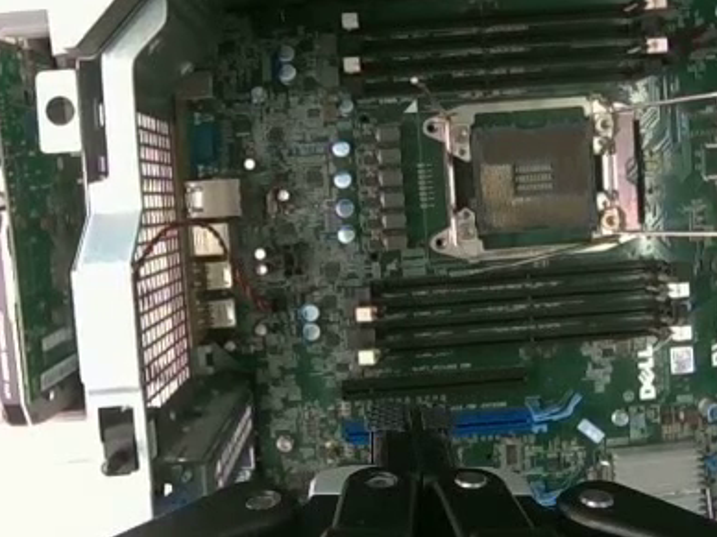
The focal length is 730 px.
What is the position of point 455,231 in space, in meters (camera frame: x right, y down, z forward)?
(0.047, -0.018, 0.349)

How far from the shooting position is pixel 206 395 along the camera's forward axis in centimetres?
32.4

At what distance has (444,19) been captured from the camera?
33.9cm

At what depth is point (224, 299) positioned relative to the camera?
342 millimetres

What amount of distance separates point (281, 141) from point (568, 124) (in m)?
0.14

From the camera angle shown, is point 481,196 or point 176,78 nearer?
point 176,78

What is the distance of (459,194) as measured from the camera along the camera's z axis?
1.142 feet

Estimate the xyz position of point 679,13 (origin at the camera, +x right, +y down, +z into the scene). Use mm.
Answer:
(156, -124, 339)

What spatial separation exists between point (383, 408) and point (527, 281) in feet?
0.31

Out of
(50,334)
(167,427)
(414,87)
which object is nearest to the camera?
(167,427)

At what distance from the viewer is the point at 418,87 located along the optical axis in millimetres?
343

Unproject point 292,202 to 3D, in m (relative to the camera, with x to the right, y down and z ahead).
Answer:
(-0.031, -0.032, 0.351)

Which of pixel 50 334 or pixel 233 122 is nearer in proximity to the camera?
pixel 50 334

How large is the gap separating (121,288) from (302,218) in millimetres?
155

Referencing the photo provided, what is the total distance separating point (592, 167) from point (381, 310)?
0.12m

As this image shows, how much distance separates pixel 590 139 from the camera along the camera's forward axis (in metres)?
0.34

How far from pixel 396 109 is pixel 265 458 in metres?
0.18

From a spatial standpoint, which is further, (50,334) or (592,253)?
(592,253)

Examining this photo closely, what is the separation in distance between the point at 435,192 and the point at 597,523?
0.26 m

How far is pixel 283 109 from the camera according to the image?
13.65 inches

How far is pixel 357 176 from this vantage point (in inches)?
13.73

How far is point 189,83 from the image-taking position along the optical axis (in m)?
0.32

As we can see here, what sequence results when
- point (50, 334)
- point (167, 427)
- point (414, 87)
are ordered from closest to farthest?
point (167, 427), point (50, 334), point (414, 87)
